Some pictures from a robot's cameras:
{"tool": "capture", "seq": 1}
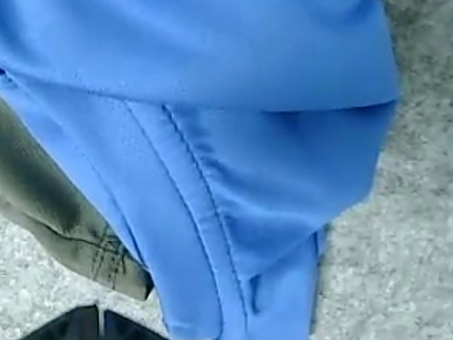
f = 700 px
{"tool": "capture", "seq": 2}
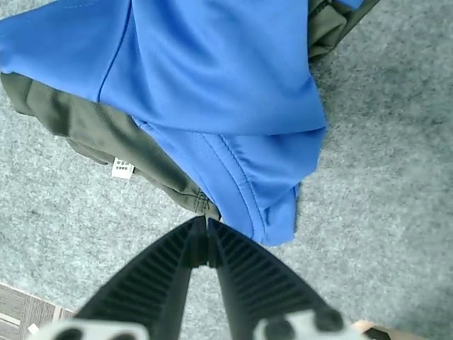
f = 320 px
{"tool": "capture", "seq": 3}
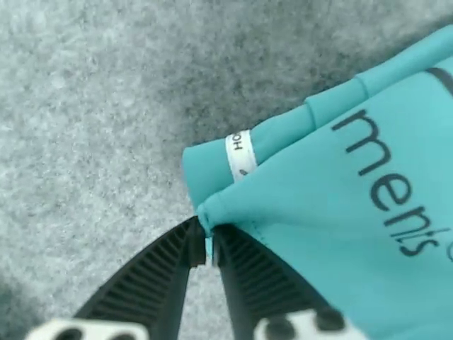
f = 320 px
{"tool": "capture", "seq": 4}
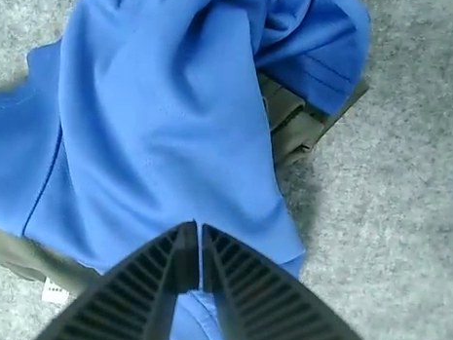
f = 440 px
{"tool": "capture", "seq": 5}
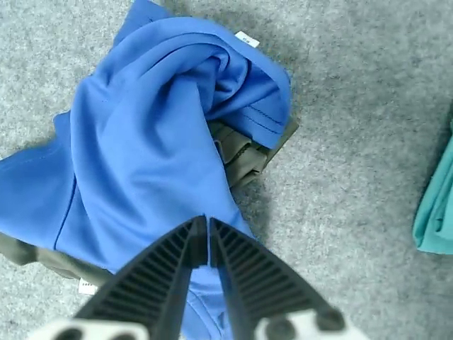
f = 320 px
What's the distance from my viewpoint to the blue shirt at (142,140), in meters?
The depth of the blue shirt at (142,140) is 0.157m.
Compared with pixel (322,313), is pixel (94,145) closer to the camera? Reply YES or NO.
NO.
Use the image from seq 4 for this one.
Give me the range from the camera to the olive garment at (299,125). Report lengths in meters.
The olive garment at (299,125) appears at a camera distance of 0.201m.
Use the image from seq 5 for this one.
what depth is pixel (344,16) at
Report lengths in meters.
Judging by eye, pixel (344,16) is 0.219m from the camera.
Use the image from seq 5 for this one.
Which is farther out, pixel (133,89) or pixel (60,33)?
Comparing pixel (60,33) and pixel (133,89), the more distant object is pixel (60,33).
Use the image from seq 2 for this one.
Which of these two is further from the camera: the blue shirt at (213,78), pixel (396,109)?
When the blue shirt at (213,78) and pixel (396,109) are compared by camera distance, the farther is pixel (396,109).
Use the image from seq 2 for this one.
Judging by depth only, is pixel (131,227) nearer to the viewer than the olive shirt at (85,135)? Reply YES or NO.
NO.
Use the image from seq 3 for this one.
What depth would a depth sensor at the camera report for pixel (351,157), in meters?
From the lens, pixel (351,157) is about 0.110m away.
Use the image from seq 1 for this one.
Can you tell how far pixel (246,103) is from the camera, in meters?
The distance from the camera to pixel (246,103) is 0.166m.
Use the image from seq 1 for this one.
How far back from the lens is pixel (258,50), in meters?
The scene depth at pixel (258,50) is 0.159m.
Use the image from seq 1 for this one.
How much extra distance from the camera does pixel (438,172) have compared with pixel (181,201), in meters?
The depth gap between pixel (181,201) and the farther pixel (438,172) is 0.042m.
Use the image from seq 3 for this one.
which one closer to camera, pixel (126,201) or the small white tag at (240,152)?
Weighing pixel (126,201) against the small white tag at (240,152) for camera distance, the nearer is the small white tag at (240,152).
